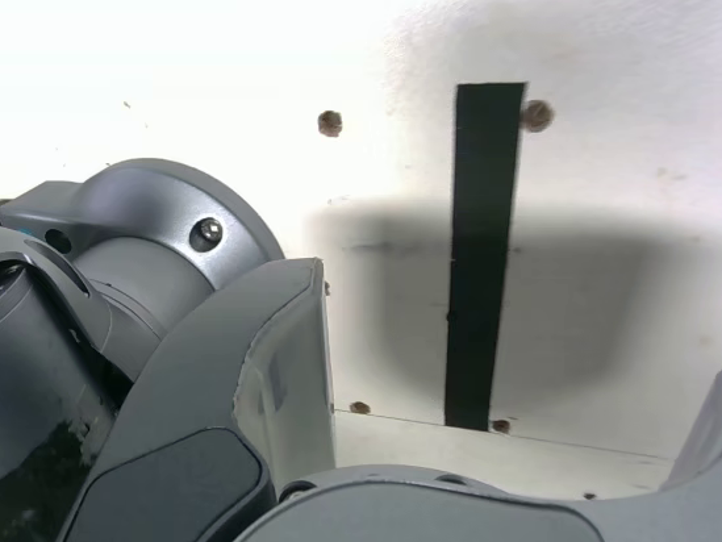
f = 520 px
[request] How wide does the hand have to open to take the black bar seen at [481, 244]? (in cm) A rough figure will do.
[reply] 2 centimeters
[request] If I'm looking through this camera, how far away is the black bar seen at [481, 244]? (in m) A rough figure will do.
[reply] 0.18 meters
